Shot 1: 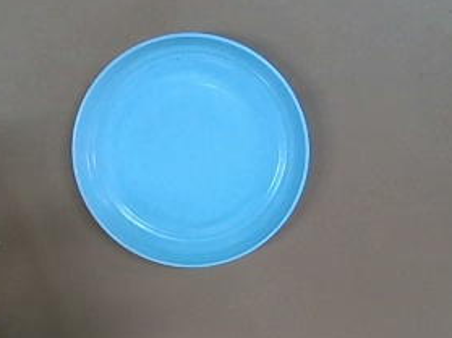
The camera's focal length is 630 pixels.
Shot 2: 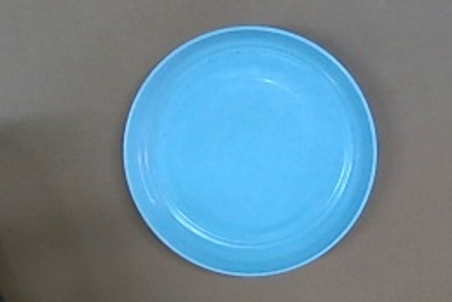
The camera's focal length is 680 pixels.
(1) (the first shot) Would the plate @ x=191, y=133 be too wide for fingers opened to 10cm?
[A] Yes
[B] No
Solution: A
